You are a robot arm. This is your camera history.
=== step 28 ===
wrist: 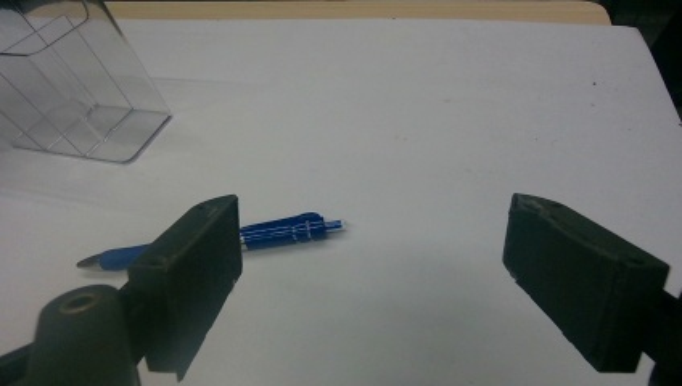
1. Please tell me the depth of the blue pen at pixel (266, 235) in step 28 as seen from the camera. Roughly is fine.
7 in.
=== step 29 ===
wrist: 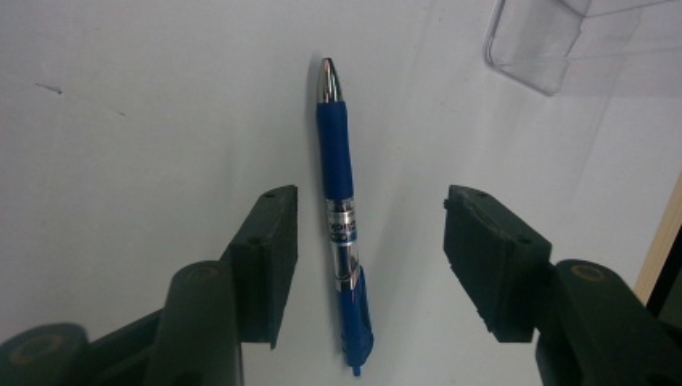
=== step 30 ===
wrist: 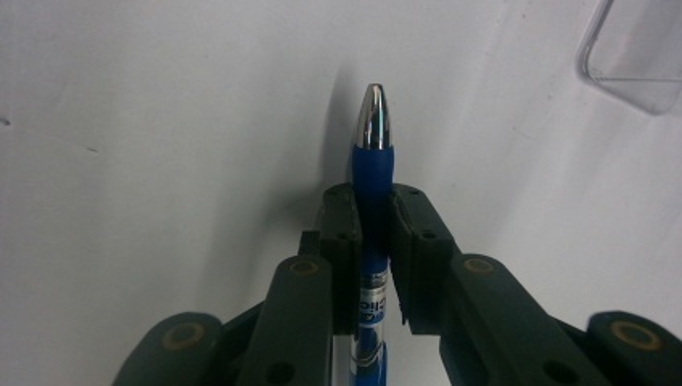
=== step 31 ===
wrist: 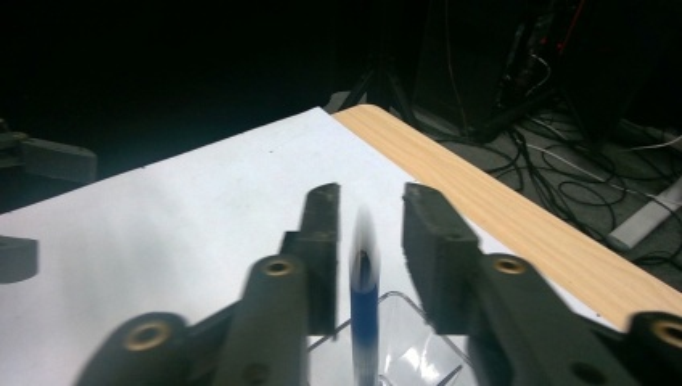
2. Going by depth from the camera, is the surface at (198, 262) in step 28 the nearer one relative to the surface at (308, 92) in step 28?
Yes.
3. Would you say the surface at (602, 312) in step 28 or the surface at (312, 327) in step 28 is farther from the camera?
The surface at (312, 327) in step 28.
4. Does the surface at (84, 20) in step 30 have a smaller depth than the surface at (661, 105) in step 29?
Yes.
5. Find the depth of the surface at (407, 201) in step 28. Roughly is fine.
8 in.
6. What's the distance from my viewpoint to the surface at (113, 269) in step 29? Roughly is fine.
5 in.
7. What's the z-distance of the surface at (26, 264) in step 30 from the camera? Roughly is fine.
3 in.
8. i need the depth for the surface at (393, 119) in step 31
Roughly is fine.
20 in.
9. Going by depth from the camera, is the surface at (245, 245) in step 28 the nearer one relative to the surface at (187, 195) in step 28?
Yes.
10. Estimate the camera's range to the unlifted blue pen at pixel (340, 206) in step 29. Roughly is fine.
5 in.
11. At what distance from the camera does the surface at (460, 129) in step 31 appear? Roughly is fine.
62 in.
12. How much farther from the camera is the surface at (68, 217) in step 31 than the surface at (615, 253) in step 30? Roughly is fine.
7 in.
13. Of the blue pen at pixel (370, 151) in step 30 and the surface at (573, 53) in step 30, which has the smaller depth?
The blue pen at pixel (370, 151) in step 30.
